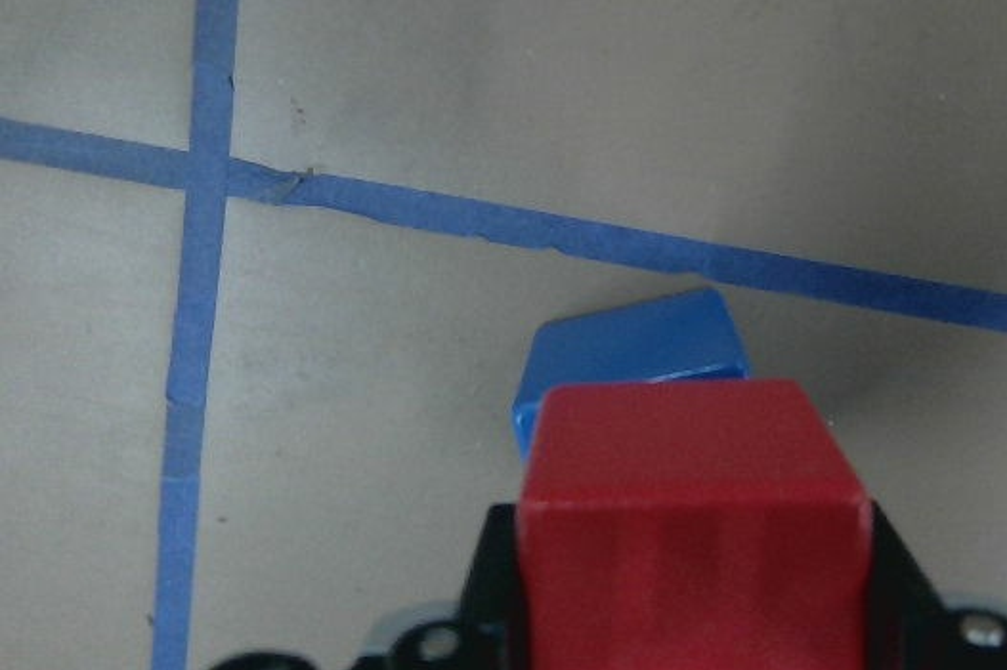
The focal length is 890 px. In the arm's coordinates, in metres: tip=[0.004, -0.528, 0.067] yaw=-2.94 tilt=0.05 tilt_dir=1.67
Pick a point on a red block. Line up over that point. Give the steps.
Red block: at (694, 514)
Spot straight below the gripper: (680, 548)
Gap right in the image ≈ 0.001 m
Gap up in the image ≈ 0.019 m
Image right, in the arm's axes = (cos(yaw), sin(yaw)) = (cos(-2.94), sin(-2.94)) = (-0.980, -0.200)
Image up, in the arm's axes = (-sin(yaw), cos(yaw)) = (0.200, -0.980)
Move = gap right · image right + gap up · image up = 0.001 · (-0.980, -0.200) + 0.019 · (0.200, -0.980) = (0.003, -0.019) m
New position = tip + move = (0.004, -0.528) + (0.003, -0.019) = (0.007, -0.547) m
Length of the move = √(0.003² + (-0.019)²) = 0.019 m
Lined up before moving (within 0.02 m)? 0.019 < 0.02, so yes
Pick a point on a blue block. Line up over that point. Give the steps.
Blue block: at (681, 335)
Spot straight below the gripper: (680, 548)
Gap right in the image ≈ 0.003 m
Gap up in the image ≈ 0.028 m
Image right, in the arm's axes = (cos(yaw), sin(yaw)) = (cos(-2.94), sin(-2.94)) = (-0.980, -0.200)
Image up, in the arm's axes = (-sin(yaw), cos(yaw)) = (0.200, -0.980)
Move = gap right · image right + gap up · image up = 0.003 · (-0.980, -0.200) + 0.028 · (0.200, -0.980) = (0.003, -0.028) m
New position = tip + move = (0.004, -0.528) + (0.003, -0.028) = (0.007, -0.556) m
Length of the move = √(0.003² + (-0.028)²) = 0.028 m
Lined up before moving (within 0.02 m)? 0.028 ≥ 0.02, so no
